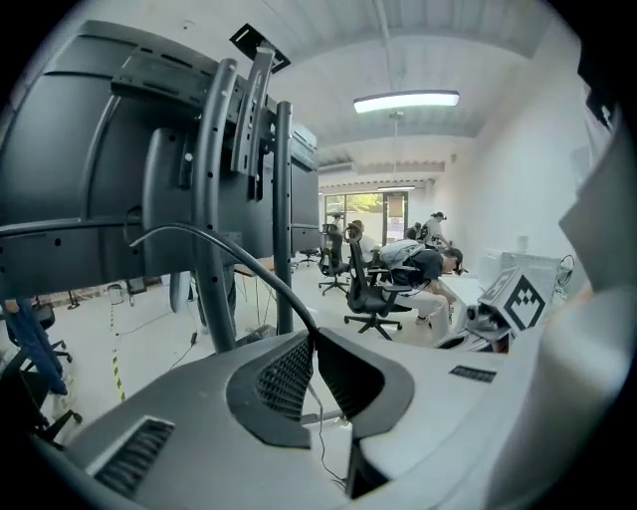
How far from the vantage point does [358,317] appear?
1.709 metres

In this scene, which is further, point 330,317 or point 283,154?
point 330,317

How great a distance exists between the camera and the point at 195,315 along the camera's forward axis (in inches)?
65.14

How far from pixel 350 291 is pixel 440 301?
83.5 cm

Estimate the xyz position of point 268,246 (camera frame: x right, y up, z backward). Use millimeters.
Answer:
(-157, 14, -478)

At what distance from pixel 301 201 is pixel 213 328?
1.949ft

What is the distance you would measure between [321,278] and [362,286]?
222.7cm

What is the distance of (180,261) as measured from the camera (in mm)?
254

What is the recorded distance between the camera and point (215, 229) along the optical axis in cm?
23.9

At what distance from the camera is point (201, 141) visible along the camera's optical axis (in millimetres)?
196

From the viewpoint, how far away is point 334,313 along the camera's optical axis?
2.050m

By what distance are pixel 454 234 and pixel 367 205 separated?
276.0cm

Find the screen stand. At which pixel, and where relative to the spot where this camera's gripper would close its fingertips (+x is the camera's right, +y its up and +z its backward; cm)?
(211, 199), offset (-19.2, 14.3, -11.6)

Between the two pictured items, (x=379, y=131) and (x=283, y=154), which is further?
(x=379, y=131)

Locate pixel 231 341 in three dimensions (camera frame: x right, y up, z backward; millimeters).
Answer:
(-186, -198, -274)

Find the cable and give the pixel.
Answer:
(222, 242)

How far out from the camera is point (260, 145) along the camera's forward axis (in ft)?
1.222

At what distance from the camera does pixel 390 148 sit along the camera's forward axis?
2933 millimetres

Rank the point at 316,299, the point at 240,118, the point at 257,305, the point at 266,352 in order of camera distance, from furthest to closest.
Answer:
1. the point at 316,299
2. the point at 257,305
3. the point at 240,118
4. the point at 266,352
